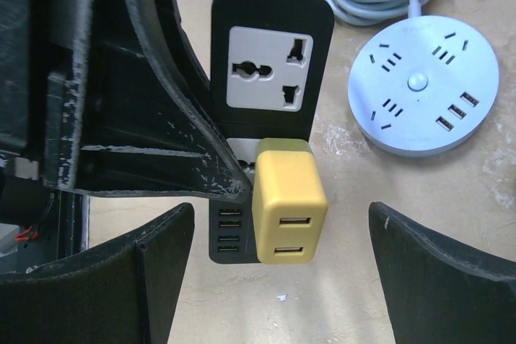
Input: How much further along its pointing direction must the tool tip go to reach the level of the round outlet at (x=423, y=79)?
Output: The fingertips would come level with the round outlet at (x=423, y=79) after a forward move of 4.9 inches.
Input: Estimate how far from the lens the yellow plug at (x=290, y=201) is.
Output: Seen from the camera, the yellow plug at (x=290, y=201) lies at a depth of 4.6 inches.
Input: Is the target, the round outlet at (x=423, y=79), left or right of where the fingers are?
Output: Relative to the gripper, the round outlet at (x=423, y=79) is on the right.
